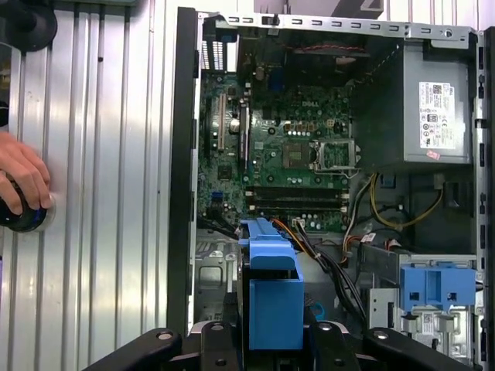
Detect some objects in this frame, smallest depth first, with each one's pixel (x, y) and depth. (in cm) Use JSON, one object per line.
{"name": "blue drive bracket", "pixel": [276, 306], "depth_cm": 11.5}
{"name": "blue drive bracket", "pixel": [442, 286], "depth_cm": 32.9}
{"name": "gray power supply", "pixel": [412, 114], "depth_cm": 35.0}
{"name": "green motherboard", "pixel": [286, 155], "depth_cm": 47.9}

